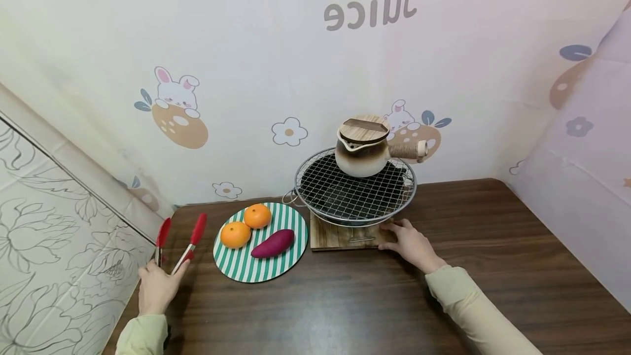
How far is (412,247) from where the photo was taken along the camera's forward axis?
44.5 cm

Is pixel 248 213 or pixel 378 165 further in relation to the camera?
pixel 248 213

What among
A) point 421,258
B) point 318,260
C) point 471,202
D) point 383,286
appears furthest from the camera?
point 471,202

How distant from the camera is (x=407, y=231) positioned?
1.597 ft

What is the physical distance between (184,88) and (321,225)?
1.497 feet

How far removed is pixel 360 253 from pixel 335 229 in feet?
0.28

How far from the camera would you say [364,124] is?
45.2 centimetres

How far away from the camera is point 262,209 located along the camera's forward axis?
630 mm

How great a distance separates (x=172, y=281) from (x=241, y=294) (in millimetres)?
147

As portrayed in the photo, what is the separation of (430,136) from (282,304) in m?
0.55

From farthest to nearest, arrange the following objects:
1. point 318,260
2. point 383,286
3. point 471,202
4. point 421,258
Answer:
point 471,202
point 318,260
point 383,286
point 421,258

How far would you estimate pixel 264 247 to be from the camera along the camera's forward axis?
0.55m

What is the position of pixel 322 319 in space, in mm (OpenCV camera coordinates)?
(30, 313, 459)

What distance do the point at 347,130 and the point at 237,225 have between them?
37.9 cm

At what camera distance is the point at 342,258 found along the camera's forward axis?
55.3 centimetres

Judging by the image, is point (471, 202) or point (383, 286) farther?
point (471, 202)

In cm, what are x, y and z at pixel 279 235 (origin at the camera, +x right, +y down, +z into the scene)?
(-6.8, 15.8, 56.7)

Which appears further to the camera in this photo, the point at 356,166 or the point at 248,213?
the point at 248,213

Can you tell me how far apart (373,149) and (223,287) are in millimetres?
479

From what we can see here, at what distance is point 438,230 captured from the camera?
562mm

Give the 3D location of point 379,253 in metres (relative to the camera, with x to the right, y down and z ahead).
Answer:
(0.173, 0.200, 0.547)

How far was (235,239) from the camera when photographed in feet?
1.93

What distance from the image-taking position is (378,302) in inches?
18.30
